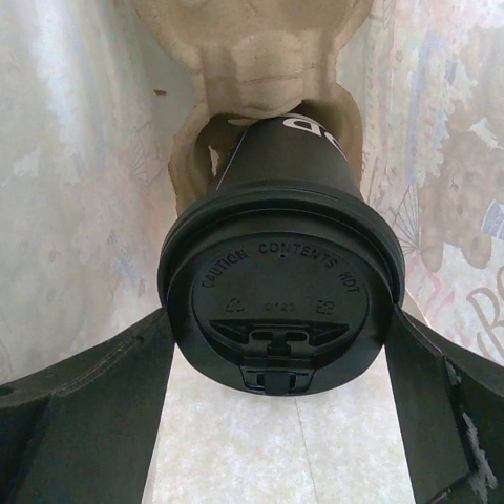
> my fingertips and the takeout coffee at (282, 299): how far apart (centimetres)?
2.5 centimeters
